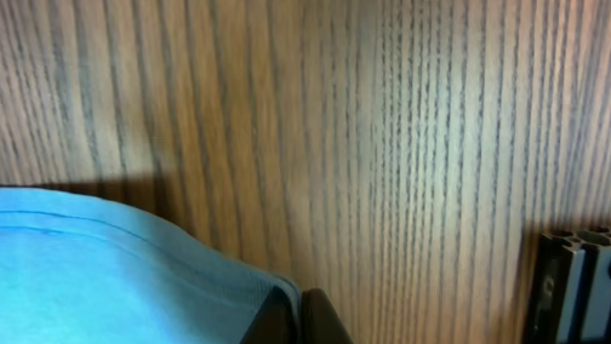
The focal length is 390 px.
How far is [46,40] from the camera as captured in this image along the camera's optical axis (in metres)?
0.133

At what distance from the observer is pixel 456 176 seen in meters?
0.178

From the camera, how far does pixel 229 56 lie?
0.478 feet

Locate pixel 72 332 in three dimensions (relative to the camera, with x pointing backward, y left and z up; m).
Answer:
(-0.161, 0.097, -0.067)

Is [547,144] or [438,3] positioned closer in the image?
[438,3]

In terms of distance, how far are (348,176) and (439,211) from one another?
4.8 cm

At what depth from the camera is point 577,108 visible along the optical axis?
7.07 inches

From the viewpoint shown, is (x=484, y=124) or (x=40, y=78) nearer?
(x=40, y=78)

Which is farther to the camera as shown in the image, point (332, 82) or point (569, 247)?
point (569, 247)

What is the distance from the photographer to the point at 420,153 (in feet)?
0.562

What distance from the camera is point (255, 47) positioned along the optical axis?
0.481ft

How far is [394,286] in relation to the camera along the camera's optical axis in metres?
0.188

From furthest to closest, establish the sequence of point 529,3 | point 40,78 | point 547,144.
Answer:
1. point 547,144
2. point 529,3
3. point 40,78

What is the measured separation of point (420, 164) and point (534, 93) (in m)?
0.059

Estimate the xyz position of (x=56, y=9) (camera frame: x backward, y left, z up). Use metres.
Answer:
(-0.131, 0.085, 0.056)

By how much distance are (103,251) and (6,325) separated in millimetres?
52

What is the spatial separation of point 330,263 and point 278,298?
3.73 inches

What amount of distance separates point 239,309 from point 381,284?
0.218 feet

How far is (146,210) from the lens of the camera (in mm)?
155

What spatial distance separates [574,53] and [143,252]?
201mm

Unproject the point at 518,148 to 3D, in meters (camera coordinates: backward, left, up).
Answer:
(-0.179, -0.096, 0.011)

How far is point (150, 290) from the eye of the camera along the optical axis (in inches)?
6.33

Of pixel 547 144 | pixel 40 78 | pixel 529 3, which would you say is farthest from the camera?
pixel 547 144
